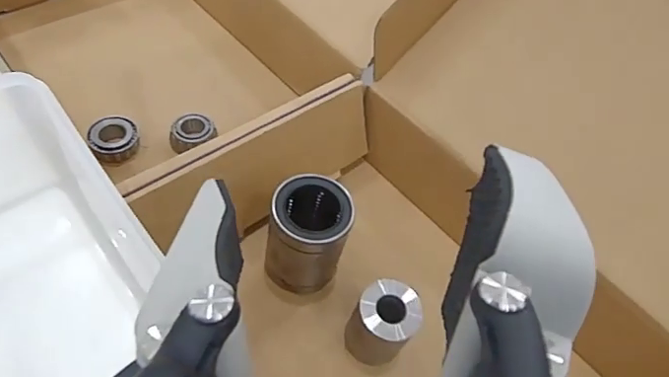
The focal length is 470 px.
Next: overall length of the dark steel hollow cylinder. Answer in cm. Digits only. 8
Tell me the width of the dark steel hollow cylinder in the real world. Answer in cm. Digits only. 5
